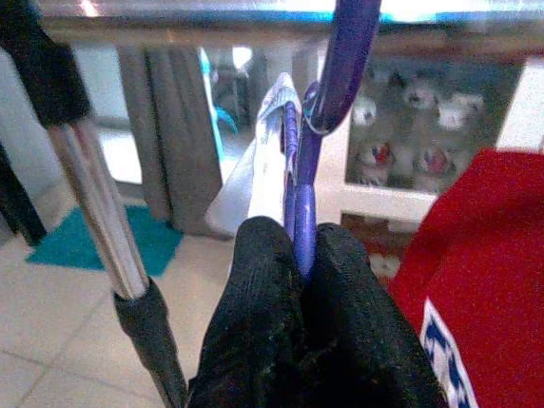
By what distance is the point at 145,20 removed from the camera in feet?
0.442

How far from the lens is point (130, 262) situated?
0.744 feet

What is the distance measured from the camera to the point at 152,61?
93.3 centimetres

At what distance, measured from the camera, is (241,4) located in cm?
12.5

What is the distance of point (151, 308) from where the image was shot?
24.4 centimetres

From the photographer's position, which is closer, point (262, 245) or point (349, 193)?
point (262, 245)

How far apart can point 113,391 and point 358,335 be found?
1.016 metres

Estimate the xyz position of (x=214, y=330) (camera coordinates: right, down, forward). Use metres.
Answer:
(-0.009, 0.021, 0.062)

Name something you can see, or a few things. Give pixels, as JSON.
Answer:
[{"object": "thin purple hanger", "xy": [340, 66]}]

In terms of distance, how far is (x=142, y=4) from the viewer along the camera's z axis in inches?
5.24

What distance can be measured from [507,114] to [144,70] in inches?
31.38

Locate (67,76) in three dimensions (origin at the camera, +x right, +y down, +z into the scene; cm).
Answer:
(-8.4, -5.2, 15.5)

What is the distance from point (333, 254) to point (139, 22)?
11.2 cm

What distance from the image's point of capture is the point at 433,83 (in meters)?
0.748

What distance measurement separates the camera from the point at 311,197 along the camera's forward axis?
0.296 ft

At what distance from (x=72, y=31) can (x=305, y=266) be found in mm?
127

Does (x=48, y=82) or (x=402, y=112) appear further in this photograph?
(x=402, y=112)

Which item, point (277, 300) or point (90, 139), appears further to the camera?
point (90, 139)
